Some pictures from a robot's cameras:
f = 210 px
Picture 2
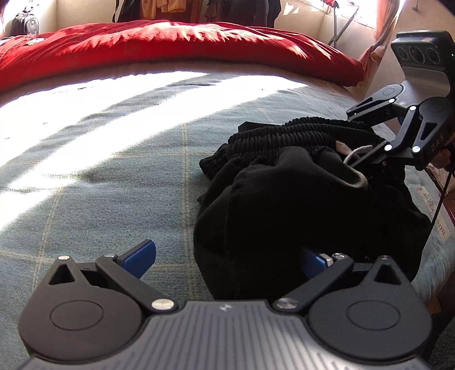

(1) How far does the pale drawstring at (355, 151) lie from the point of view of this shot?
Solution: Roughly 16.4 cm from the viewpoint.
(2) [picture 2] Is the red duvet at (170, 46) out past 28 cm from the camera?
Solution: yes
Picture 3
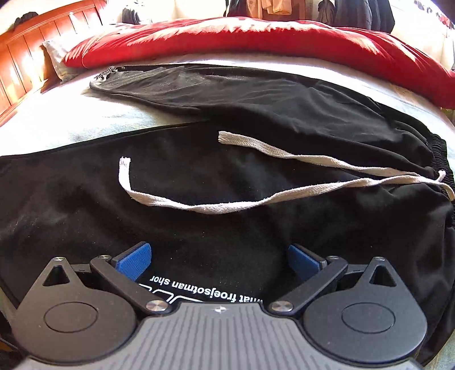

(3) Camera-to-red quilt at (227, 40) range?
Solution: The depth is 51.4 cm.
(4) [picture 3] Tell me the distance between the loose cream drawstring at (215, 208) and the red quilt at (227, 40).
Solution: About 59.8 cm.
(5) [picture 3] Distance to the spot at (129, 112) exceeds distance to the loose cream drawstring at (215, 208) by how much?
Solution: by 15.2 cm
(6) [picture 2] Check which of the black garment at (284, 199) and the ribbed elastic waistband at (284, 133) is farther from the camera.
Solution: That would be the ribbed elastic waistband.
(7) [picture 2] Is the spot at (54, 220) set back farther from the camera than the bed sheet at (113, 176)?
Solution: no
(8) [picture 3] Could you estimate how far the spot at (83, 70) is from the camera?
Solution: That's 80.6 cm.
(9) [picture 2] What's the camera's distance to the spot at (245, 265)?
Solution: It's 12.4 cm away.
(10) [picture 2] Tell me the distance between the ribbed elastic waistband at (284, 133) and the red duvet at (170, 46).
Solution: About 53.0 cm, straight-line.
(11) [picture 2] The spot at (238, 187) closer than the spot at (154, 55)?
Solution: yes
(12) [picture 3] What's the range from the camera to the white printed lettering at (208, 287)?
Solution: That's 12.3 cm.
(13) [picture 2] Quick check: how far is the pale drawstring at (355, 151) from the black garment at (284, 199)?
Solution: Estimated: 9.9 cm.
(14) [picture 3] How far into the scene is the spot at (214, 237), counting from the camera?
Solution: 14.5 cm.
